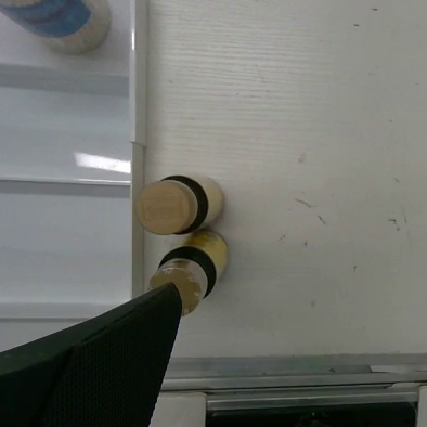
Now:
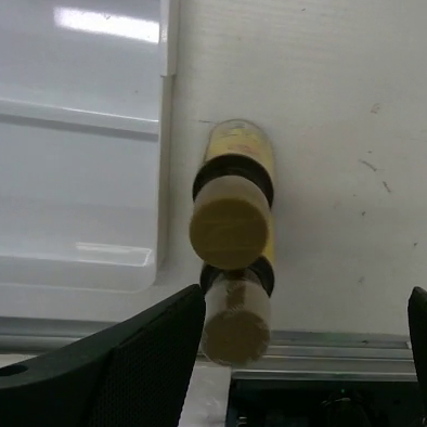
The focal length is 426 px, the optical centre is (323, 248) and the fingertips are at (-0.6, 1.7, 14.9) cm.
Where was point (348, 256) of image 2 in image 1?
[298, 282]
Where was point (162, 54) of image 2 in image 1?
[131, 127]
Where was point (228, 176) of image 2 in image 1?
[168, 180]
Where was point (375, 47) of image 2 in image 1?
[295, 114]
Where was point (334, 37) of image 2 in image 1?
[262, 110]
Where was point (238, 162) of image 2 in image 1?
[181, 177]
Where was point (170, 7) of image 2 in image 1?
[136, 93]
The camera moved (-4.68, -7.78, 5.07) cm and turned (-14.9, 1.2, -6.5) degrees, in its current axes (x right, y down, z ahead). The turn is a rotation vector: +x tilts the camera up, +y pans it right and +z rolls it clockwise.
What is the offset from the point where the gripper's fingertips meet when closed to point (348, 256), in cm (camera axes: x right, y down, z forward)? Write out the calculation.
Same point in image 1: (298, 282)
Lens distortion: small
Without the rotation = (298, 282) rotated by (14.9, -1.2, 6.5) degrees = (291, 167)
Disparity in y = 167 − 256 = -89 px
Pixels from centre = 167 − 248 = -81 px
Depth = (focal length × move down − pixels from centre × move ahead) / disparity = (426 × (-7.78) − (-81) × 5.07) / (-89) = (-3314.28 − (-410.67)) / (-89) = -2903.61 / (-89) = 32.6 cm
Right of the camera = (x − centre x) × depth / focal length = (348 − 323) × 32.6 / 426 = 1.9 cm
Down from the camera = (y − centre y) × depth / focal length = (256 − 248) × 32.6 / 426 = 0.6 cm
From the fingertips = (right, down, depth) − fingertips = (1.9, 0.6, 32.6) − (-0.6, 1.7, 14.9) = (2.5, -1.1, 17.7) cm
Would the fingertips close on that exact spot? no
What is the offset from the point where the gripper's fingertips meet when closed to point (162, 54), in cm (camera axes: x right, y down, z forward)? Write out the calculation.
Same point in image 1: (131, 127)
Lens distortion: small
Without the rotation = (131, 127) rotated by (14.9, -1.2, 6.5) degrees = (119, -33)
Disparity in y = -33 − 54 = -87 px
Pixels from centre = -33 − 248 = -281 px
Depth = (focal length × move down − pixels from centre × move ahead) / disparity = (426 × (-7.78) − (-281) × 5.07) / (-87) = (-3314.28 − (-1424.67)) / (-87) = -1889.61 / (-87) = 21.7 cm
Right of the camera ≈ -8.3 cm
Down from the camera ≈ -10.0 cm
From the fingertips = (right, down, depth) − fingertips = (-8.3, -10.0, 21.7) − (-0.6, 1.7, 14.9) = (-7.7, -11.7, 6.8) cm
Would the fingertips close on that exact spot? no
